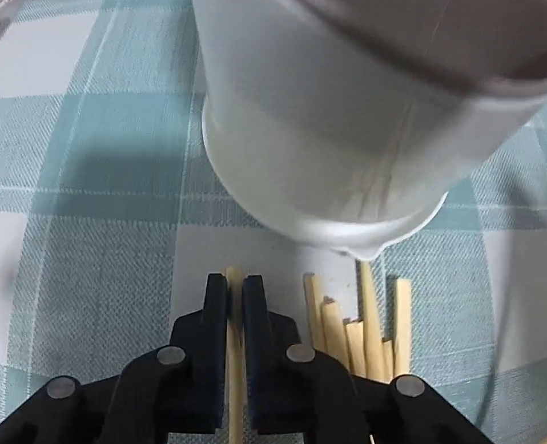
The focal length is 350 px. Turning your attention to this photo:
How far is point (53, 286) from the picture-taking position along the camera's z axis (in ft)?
0.410

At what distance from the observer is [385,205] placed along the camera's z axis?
0.110 meters

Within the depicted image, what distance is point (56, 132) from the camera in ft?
0.487

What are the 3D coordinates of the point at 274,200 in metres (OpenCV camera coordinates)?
(0.001, -0.008, 0.127)

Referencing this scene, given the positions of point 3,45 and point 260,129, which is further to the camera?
point 3,45

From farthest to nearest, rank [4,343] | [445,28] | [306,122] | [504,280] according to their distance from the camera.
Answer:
[504,280] → [4,343] → [306,122] → [445,28]

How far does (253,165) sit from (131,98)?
0.304 feet

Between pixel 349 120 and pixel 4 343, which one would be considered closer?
pixel 349 120

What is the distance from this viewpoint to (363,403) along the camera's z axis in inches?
2.76

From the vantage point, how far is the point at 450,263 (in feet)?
0.489

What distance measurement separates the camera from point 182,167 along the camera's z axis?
0.151 metres

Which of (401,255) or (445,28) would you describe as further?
(401,255)

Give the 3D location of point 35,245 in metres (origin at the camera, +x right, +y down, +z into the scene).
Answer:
(-0.104, 0.012, 0.129)

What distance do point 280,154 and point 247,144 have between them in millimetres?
14

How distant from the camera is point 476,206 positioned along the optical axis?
0.161 metres

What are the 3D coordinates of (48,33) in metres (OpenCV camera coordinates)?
(-0.145, -0.123, 0.171)

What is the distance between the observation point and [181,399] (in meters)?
0.067

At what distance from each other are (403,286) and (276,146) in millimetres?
86

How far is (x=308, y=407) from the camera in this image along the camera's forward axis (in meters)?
0.068

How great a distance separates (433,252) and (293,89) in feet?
0.386

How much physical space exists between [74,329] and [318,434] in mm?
109

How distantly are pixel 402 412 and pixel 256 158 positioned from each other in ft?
0.263

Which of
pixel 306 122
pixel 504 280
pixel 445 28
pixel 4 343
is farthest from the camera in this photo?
pixel 504 280
